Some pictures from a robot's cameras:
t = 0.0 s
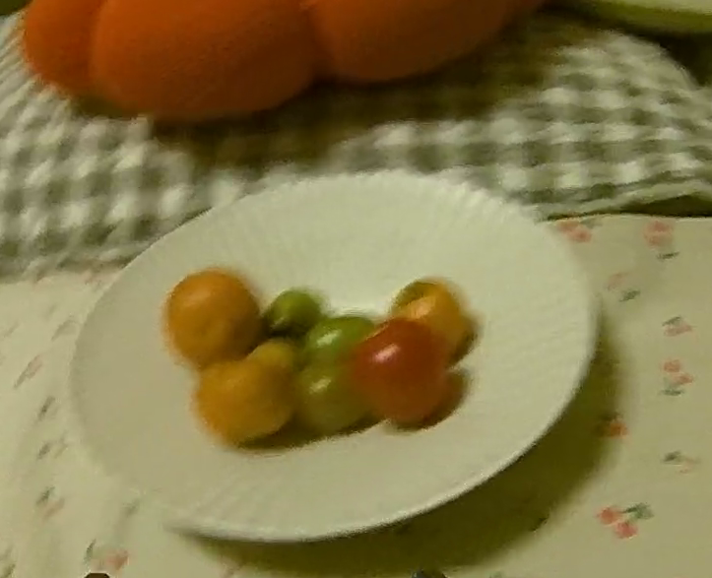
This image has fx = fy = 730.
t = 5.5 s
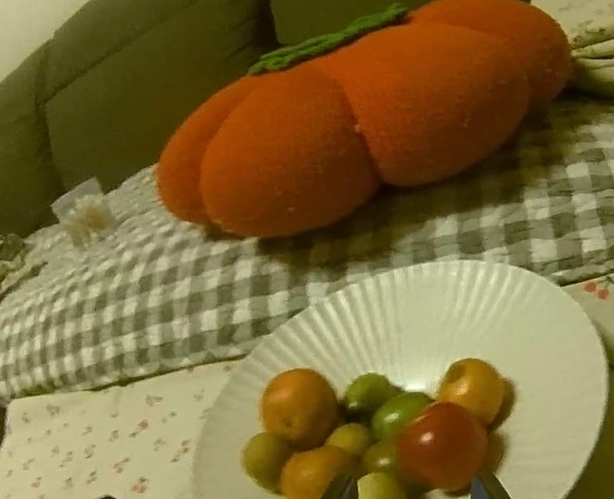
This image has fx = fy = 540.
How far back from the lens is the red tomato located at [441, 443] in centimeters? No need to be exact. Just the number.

20

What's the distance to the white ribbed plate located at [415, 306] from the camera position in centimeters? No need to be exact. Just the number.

31

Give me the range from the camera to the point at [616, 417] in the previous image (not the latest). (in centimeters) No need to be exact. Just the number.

28

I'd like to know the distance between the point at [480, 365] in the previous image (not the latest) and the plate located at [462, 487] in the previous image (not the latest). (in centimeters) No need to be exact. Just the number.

8

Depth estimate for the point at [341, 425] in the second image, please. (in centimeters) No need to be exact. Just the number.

26

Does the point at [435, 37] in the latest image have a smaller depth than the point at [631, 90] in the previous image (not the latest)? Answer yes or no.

Yes.

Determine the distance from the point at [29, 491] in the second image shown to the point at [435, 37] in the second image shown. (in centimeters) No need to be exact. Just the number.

48

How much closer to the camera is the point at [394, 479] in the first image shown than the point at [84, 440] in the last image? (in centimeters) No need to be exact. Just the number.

18

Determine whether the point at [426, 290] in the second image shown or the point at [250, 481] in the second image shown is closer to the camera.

point at [250, 481] in the second image shown

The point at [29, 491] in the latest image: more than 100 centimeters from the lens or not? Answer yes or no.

No.

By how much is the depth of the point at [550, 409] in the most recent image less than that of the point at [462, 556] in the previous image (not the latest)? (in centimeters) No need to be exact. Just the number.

3

